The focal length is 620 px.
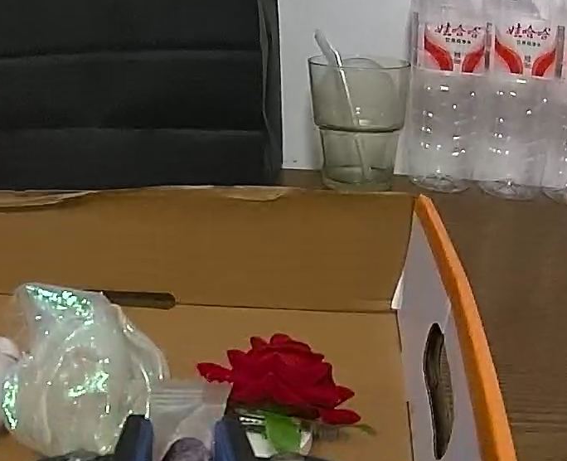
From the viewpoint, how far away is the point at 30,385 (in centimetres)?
20.6

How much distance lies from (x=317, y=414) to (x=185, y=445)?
110 millimetres

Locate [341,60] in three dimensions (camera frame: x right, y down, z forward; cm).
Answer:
(5.4, -14.8, 52.5)

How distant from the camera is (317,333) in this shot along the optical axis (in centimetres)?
32.6

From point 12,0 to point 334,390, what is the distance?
40.6 cm

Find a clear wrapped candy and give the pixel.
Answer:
(186, 458)

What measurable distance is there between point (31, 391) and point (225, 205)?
0.493ft

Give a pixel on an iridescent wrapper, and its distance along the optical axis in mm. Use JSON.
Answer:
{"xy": [74, 359], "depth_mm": 211}

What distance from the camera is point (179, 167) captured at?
0.48 m

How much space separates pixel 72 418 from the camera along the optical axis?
20.5cm

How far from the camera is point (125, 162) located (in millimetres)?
482

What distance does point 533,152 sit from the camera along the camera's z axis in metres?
0.51

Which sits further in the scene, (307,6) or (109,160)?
(307,6)

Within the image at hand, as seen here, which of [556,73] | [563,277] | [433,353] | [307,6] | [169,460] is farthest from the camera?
[307,6]

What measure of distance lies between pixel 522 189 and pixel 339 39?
209mm

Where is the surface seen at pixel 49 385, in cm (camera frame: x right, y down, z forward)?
(-8.4, 5.6, 20.7)

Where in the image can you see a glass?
(356, 123)

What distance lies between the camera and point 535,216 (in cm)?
48.5

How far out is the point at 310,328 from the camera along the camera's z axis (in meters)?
0.33
